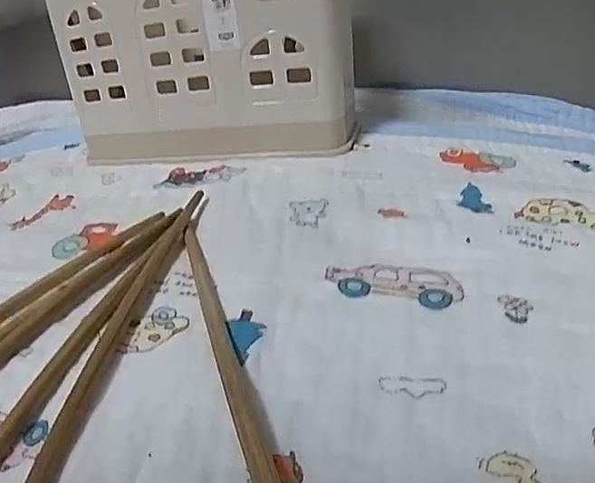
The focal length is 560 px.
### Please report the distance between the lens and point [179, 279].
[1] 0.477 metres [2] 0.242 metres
[2] 0.242 metres

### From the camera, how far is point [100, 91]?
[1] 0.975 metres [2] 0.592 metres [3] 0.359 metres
[3] 0.359 metres

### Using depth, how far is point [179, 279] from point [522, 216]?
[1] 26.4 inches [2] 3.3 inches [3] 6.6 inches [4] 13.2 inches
[3] 6.6 inches

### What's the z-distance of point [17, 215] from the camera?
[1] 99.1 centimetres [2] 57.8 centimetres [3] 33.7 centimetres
[3] 33.7 centimetres

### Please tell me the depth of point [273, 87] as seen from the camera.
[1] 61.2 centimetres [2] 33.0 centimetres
[2] 33.0 centimetres

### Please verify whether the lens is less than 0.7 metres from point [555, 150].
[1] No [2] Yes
[2] Yes

